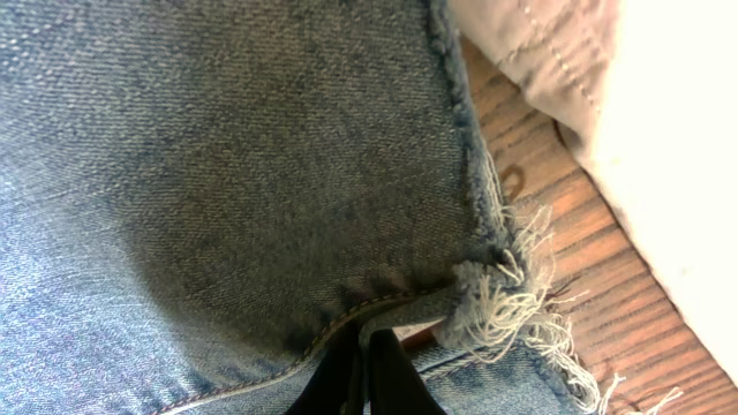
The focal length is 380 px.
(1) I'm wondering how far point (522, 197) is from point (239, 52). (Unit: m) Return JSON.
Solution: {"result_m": 0.061}
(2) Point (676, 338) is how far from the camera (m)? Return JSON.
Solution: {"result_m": 0.098}
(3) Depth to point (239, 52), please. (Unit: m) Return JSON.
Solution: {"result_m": 0.062}
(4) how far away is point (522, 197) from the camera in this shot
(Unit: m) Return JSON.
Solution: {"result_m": 0.078}
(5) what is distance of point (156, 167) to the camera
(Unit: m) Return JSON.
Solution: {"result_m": 0.071}
